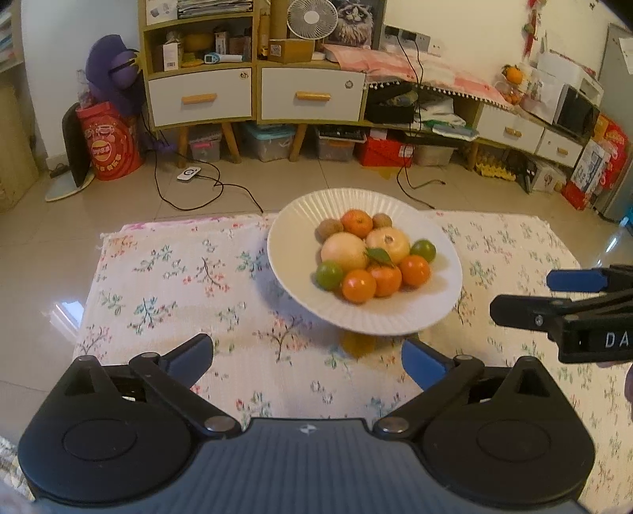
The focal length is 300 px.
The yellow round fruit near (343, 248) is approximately 0.05 m in width.
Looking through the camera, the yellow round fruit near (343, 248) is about 0.29 m away.
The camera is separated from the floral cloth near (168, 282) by 0.29 m.
